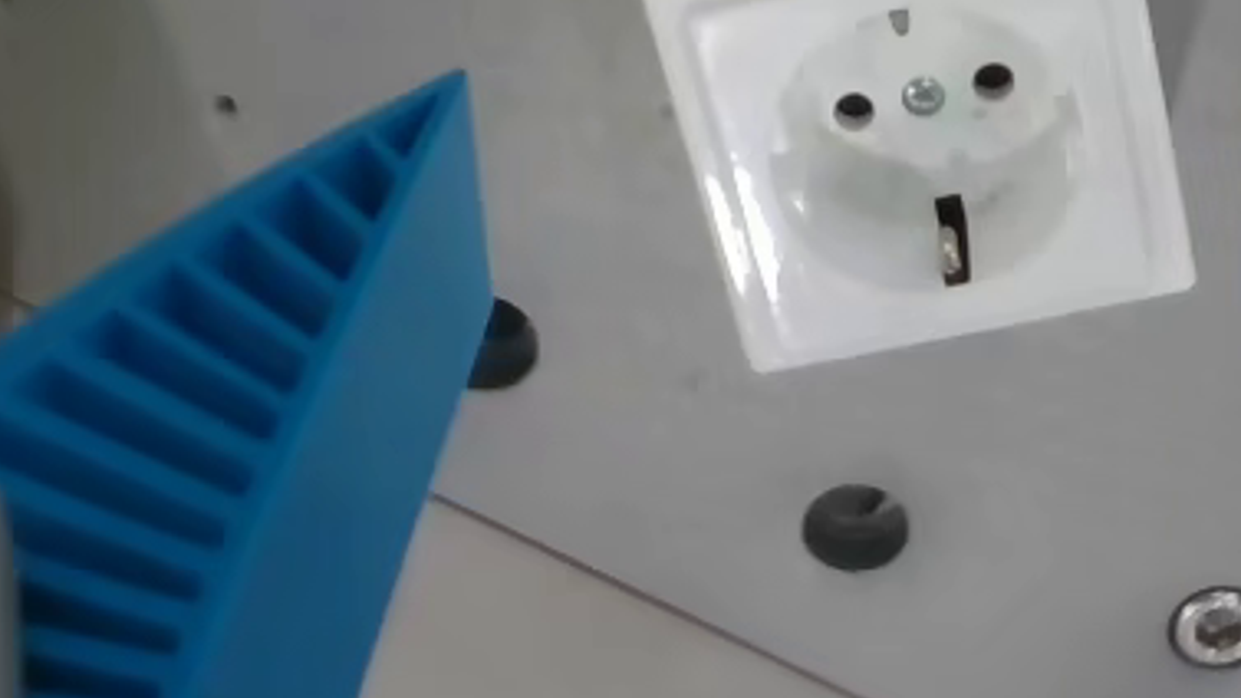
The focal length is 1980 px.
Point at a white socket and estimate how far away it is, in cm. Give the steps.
Pixel: (897, 4)
Edge pixels: (675, 120), (1146, 23)
Span in the image = sqrt((1146 - 675)^2 + (120 - 23)^2) = 481 px
Real span: about 6.1 cm
Distance = focal length * real span / span in the image = 1980 * 6.1 / 481 = 25.1 cm
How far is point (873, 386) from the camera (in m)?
0.32
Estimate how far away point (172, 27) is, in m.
0.30
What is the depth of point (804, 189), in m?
0.26
